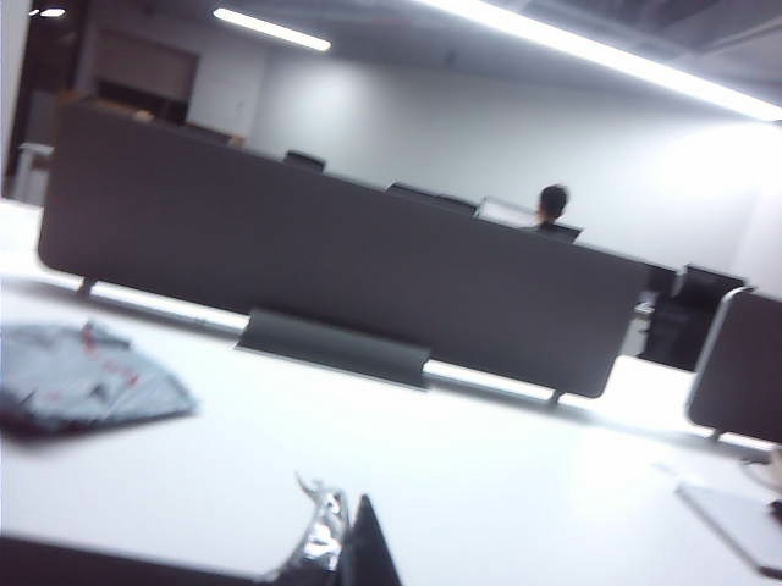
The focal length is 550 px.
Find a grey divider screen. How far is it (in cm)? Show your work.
Pixel: (329, 263)
Endpoints: (49, 181), (623, 337)
Span in the image = √((623 - 49)² + (337 - 181)²) = 595 px
Physical span ≈ 118.9 cm
Distance from the camera = focal length × physical span / span in the image = 550 × 118.9 / 595 = 109.9 cm
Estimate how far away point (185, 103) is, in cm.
635.5
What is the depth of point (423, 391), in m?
1.101
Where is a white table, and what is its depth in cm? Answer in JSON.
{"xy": [489, 477], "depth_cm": 80.5}
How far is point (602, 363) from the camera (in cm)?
123.5
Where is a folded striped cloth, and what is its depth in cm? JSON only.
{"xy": [86, 377], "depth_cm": 69.1}
